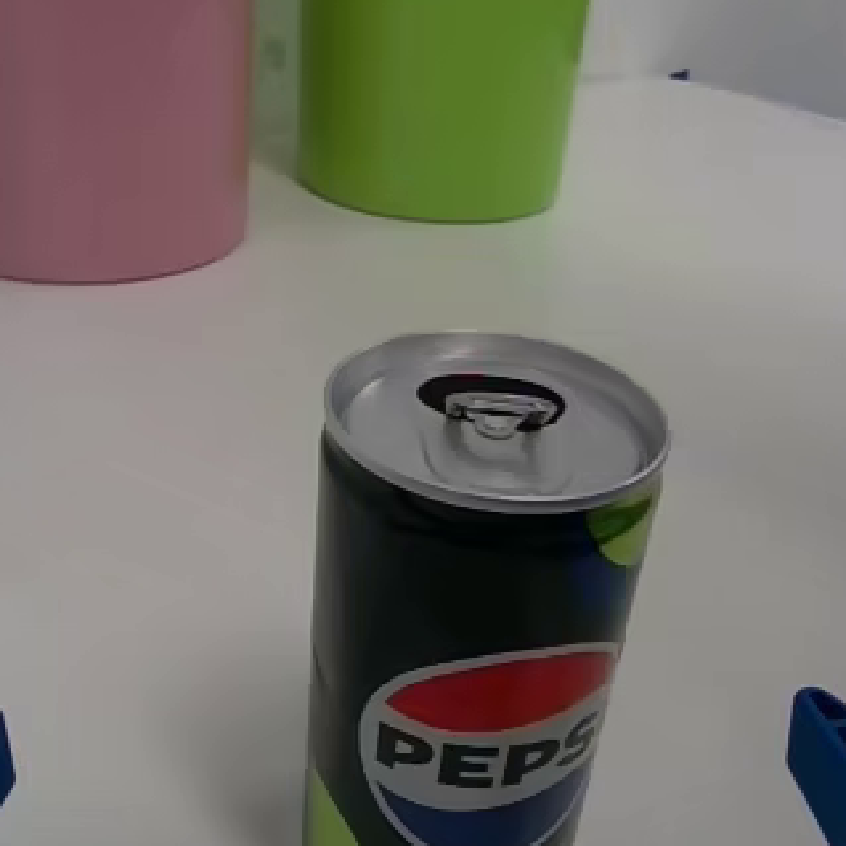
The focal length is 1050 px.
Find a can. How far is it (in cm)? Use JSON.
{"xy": [489, 643], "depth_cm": 14.9}
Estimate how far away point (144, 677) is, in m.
0.247
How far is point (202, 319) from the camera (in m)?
0.422
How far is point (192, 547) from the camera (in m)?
0.292
